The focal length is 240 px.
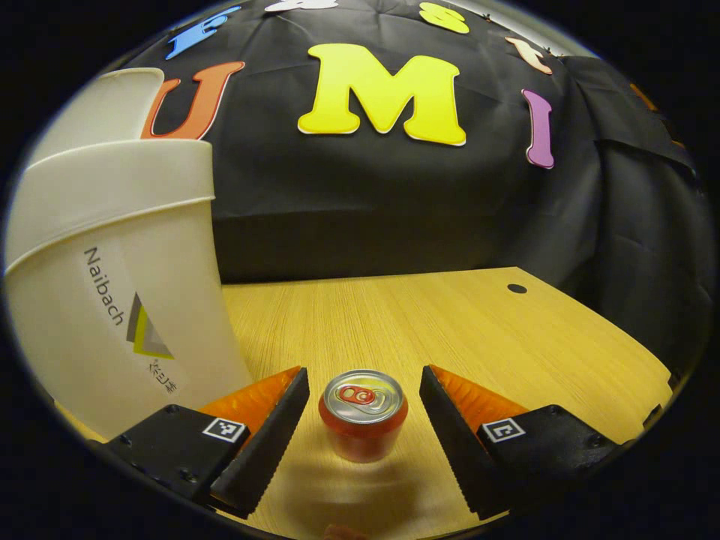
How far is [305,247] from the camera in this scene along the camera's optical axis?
1.500 ft

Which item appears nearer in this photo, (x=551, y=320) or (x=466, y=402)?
(x=466, y=402)

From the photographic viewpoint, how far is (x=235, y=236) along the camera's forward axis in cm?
41.6

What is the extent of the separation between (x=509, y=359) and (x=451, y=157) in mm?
427

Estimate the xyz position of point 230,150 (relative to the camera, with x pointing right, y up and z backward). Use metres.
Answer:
(-0.237, 0.247, -0.339)

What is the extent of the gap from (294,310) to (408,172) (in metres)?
0.35

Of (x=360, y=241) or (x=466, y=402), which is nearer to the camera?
(x=466, y=402)

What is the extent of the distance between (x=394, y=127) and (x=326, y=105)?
0.13 metres

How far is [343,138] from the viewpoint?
0.36 m

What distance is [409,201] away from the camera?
439mm

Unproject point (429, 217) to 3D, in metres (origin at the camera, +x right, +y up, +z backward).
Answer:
(0.141, 0.123, -0.465)

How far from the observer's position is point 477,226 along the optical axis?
0.49 metres

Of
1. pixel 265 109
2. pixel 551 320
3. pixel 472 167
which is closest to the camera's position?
pixel 265 109

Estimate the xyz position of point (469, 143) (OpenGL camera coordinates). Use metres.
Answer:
(0.224, 0.302, -0.398)

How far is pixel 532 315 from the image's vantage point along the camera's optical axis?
38.3 cm

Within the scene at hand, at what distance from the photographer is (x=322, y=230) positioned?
0.44 m

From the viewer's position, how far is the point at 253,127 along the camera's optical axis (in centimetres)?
32.9

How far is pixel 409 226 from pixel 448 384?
0.40 m

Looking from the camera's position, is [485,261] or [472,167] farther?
[485,261]

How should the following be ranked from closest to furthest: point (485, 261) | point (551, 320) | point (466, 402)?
point (466, 402), point (551, 320), point (485, 261)

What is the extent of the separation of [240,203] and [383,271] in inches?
13.23

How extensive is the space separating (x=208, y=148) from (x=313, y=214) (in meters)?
0.31

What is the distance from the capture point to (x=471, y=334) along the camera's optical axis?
34.6 centimetres
